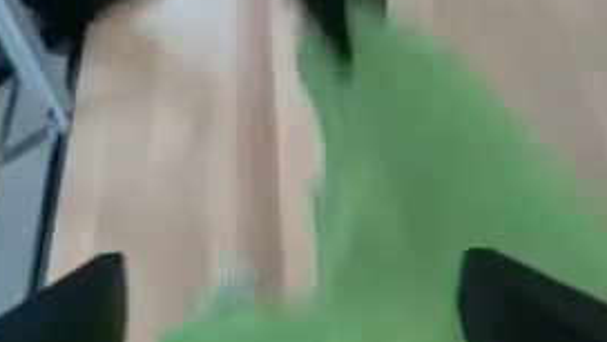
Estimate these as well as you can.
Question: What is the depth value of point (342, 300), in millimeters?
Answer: 287 mm

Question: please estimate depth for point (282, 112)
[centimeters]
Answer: 38.3 cm

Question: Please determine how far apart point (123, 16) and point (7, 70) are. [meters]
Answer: 0.145 m

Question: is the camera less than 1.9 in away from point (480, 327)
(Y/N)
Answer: N

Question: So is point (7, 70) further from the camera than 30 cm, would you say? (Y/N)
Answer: Y

